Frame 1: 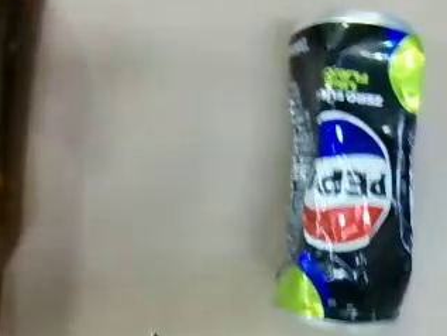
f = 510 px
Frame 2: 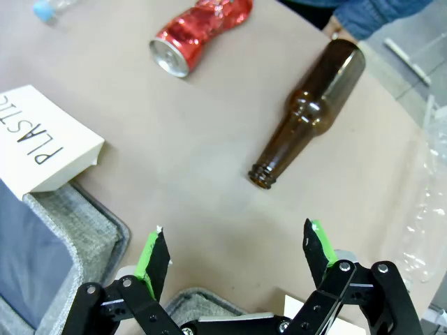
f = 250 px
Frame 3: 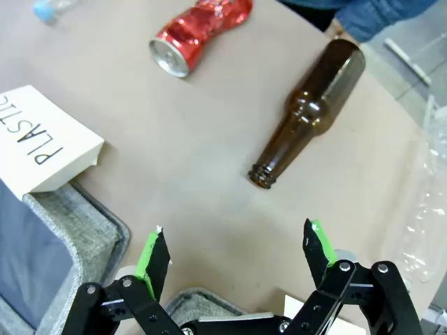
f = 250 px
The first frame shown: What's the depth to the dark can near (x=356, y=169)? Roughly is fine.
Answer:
I'd estimate 17 cm.
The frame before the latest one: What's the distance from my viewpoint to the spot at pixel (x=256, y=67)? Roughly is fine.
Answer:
Somewhere near 27 cm.
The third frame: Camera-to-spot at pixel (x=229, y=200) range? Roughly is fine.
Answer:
About 25 cm.
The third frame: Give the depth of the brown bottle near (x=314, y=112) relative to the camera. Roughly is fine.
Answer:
22 cm from the camera.
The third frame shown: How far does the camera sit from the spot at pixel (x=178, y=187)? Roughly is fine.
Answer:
It's about 25 cm away.
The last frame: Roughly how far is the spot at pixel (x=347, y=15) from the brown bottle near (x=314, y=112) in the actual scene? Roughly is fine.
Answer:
Looks like 29 cm.
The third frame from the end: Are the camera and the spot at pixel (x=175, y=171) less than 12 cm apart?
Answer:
no
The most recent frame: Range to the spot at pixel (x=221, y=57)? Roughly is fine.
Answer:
Roughly 27 cm.
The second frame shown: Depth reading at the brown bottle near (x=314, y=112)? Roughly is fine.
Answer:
Its depth is about 22 cm.
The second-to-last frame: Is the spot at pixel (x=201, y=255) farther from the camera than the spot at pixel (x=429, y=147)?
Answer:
no
